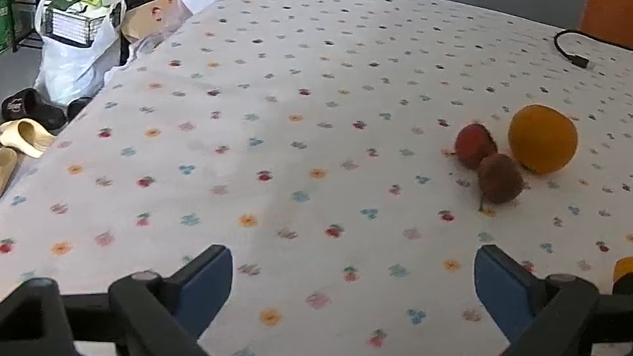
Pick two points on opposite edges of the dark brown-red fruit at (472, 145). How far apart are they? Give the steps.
Physical size ≈ 2.2 cm
Edge pixels: (458, 158), (488, 132)
Size in the image = √((488 - 458)² + (158 - 132)²) = 40 px
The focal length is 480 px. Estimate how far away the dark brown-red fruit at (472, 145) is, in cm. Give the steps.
Distance from the camera = focal length · physical size / size in the image = 480 · 2.2 / 40 = 26.4 cm
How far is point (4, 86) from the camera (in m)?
1.448
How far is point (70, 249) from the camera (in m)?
0.163
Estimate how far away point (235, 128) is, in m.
0.254
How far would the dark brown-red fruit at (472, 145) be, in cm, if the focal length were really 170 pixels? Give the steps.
Distance from the camera = focal length · physical size / size in the image = 170 · 2.2 / 40 = 9.4 cm
